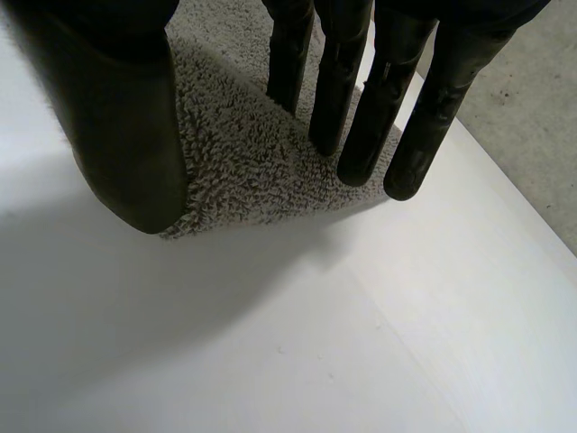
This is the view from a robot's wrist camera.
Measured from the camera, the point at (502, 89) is 57.3 cm away.
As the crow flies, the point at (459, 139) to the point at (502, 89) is 11.3 cm.
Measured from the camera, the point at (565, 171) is 55.3 cm away.
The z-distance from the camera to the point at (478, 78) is 58.7 cm.
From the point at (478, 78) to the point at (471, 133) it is 8.9 cm.
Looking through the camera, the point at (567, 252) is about 55.0 cm away.
